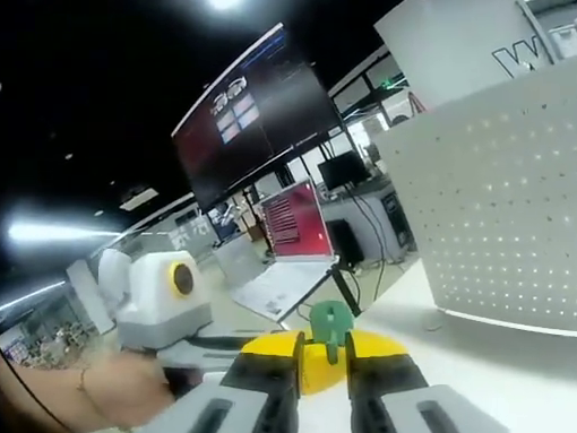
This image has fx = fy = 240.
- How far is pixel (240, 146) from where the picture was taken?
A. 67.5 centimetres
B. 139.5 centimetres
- A. 67.5 centimetres
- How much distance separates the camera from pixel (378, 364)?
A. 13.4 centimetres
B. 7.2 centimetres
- B. 7.2 centimetres
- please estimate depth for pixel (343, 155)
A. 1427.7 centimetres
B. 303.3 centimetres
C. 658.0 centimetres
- B. 303.3 centimetres
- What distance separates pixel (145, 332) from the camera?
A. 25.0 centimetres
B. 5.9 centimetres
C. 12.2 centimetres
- C. 12.2 centimetres
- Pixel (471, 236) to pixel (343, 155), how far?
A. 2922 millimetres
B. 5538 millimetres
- A. 2922 millimetres
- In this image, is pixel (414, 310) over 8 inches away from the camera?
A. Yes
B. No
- A. Yes
